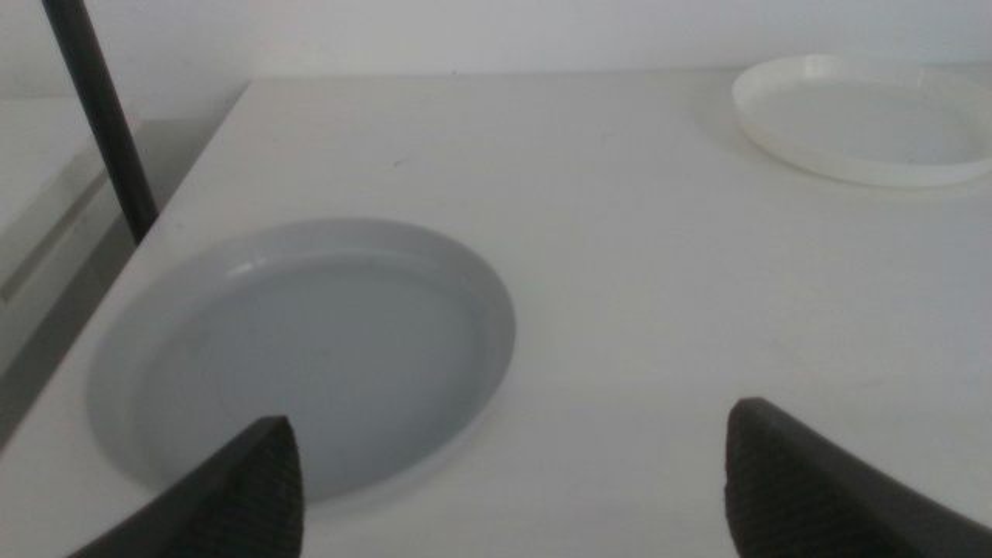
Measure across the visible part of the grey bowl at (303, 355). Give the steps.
Real size ≈ 19.2 cm
Edge pixels: (91, 424), (510, 301)
Apparent size = √((510 − 91)² + (424 − 301)²) = 437 px
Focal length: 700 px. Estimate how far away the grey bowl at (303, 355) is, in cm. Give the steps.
Depth = focal length × real size ÷ apparent size = 700 × 19.2 ÷ 437 = 30.8 cm
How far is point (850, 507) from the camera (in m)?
0.081
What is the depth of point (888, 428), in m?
0.288
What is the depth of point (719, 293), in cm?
36.3
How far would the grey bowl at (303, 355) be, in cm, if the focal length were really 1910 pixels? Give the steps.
Depth = focal length × real size ÷ apparent size = 1910 × 19.2 ÷ 437 = 83.9 cm
